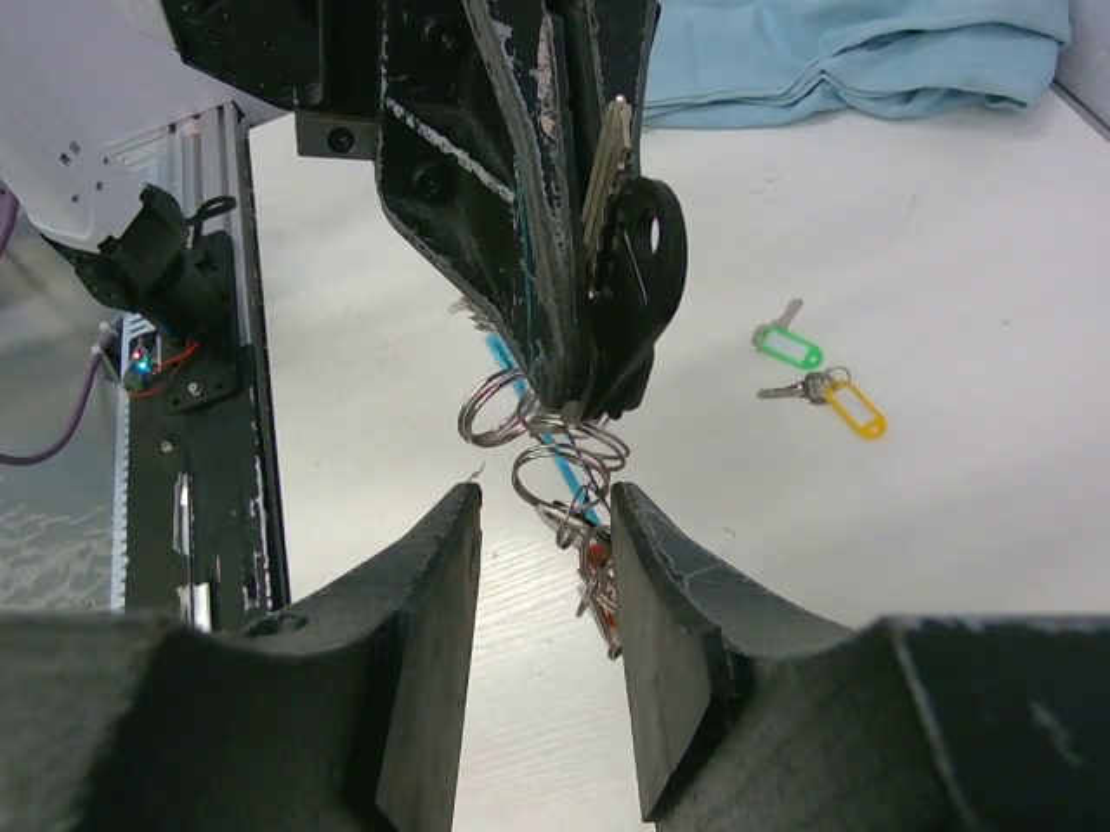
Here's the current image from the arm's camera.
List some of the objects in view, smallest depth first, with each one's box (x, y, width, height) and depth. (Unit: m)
key with green tag: [751, 300, 73, 71], 0.502 m
light blue cloth: [645, 0, 425, 128], 0.600 m

